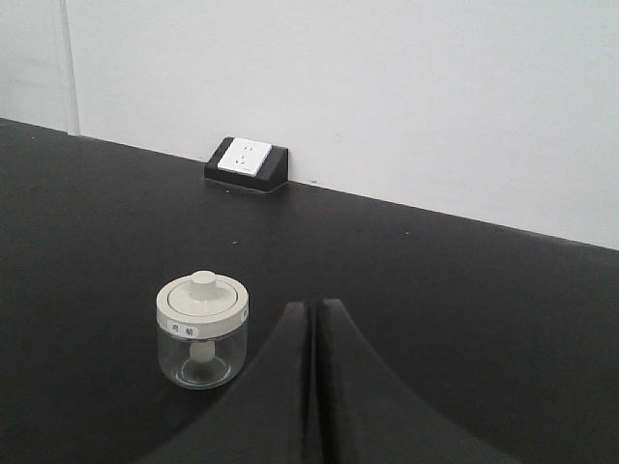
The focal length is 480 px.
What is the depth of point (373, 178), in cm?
92.5
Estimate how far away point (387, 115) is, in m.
0.872
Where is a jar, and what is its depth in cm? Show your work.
Position in the image: (203, 306)
Endpoints: (202, 271), (202, 389)
Size in the image = 389 − 271 = 118 px
True size ≈ 10.6 cm
Depth = focal length × true size / size in the image = 480 × 10.6 / 118 = 43.1 cm
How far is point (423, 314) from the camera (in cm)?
58.5
